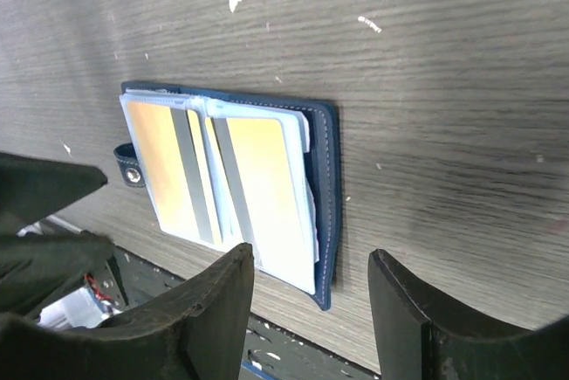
[request] distance gripper fingertips→the card holder near (322, 166) (centimetres)?
[reply] Approximately 4 centimetres
